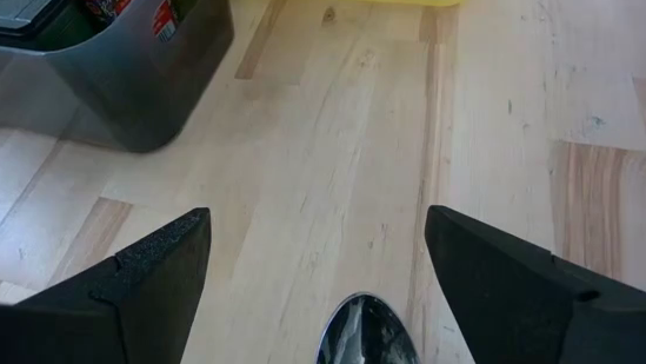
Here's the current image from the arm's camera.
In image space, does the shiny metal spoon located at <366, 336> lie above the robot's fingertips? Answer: no
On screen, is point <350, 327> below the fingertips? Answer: yes
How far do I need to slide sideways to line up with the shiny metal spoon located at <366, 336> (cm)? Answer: 1.8 to the right
